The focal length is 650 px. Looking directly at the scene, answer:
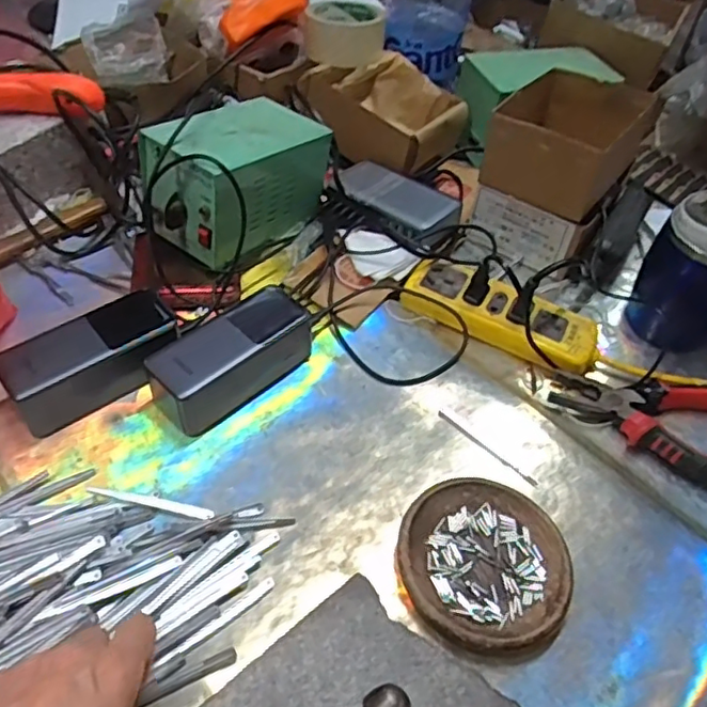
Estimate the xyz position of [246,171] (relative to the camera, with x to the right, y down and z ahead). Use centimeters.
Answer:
(-9.1, -15.5, 55.6)

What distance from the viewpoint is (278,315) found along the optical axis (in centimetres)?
52.1

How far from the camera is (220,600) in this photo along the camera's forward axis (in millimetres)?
420

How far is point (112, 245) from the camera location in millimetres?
625

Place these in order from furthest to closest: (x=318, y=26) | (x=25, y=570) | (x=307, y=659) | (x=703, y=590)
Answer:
(x=318, y=26) > (x=703, y=590) > (x=25, y=570) > (x=307, y=659)

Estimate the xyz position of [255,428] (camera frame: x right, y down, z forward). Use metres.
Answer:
(-0.076, 0.059, 0.510)

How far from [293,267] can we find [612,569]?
0.363m

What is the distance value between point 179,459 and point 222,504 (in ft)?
0.169

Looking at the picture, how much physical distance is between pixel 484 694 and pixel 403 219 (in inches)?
16.46

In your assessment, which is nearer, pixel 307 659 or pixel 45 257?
pixel 307 659

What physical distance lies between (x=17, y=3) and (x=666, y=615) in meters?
1.086

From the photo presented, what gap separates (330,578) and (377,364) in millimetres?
185

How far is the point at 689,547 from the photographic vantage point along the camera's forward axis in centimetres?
46.9

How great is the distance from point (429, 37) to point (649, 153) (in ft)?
0.972

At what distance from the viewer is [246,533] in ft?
1.476

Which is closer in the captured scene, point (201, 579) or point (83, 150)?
point (201, 579)

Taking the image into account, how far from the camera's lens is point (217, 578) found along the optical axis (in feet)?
1.403

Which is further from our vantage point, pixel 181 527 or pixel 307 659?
pixel 181 527

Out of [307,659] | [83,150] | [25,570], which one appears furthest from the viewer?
[83,150]

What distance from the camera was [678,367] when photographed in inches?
23.92

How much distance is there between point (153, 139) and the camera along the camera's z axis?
21.21 inches

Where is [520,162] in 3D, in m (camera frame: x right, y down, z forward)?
(0.151, -0.172, 0.591)

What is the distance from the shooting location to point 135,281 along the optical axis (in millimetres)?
582
